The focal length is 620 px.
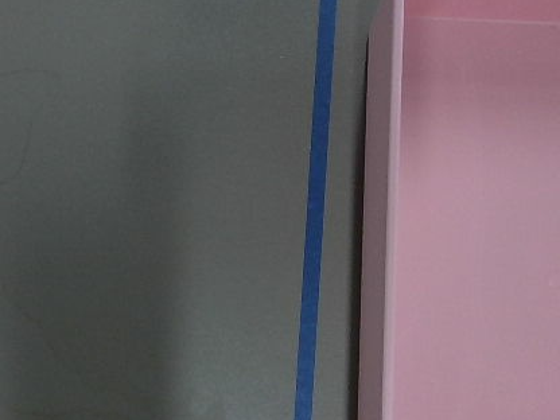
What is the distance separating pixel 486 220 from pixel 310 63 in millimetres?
139

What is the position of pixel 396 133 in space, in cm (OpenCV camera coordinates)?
(5.0, -3.3, 26.9)

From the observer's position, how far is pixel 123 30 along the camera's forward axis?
35.8 cm

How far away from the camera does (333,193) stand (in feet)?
1.203

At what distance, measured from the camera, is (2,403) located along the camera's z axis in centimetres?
35.8

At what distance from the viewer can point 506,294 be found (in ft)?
1.219

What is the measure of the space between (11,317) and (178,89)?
164 millimetres

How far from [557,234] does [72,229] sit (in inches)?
11.21

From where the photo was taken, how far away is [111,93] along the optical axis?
14.12 inches

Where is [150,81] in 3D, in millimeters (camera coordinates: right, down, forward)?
(-76, -75, 360)

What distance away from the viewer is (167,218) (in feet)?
1.187

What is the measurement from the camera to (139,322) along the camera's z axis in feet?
1.186

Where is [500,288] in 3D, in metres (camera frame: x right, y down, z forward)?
(0.129, 0.046, 0.371)

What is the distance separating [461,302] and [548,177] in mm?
90

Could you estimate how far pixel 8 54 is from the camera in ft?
1.165

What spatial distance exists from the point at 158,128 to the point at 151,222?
0.181 feet

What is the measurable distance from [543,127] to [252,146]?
17.2 centimetres

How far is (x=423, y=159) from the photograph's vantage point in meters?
0.368

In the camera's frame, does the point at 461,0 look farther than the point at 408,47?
No
